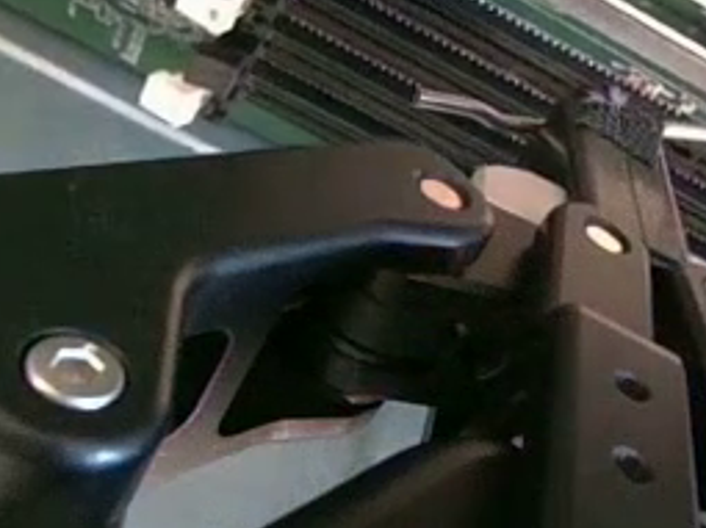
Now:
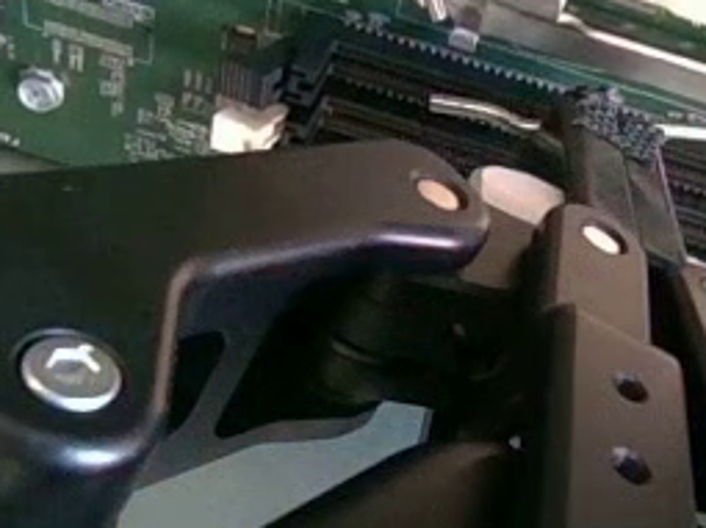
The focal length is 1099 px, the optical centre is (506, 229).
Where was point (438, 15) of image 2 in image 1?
out of view
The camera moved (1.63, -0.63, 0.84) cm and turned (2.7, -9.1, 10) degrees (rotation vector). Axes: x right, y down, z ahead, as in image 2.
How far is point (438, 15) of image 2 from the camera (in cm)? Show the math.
In image 1: out of view, so can't triangulate
Depth ≈ 15.4 cm
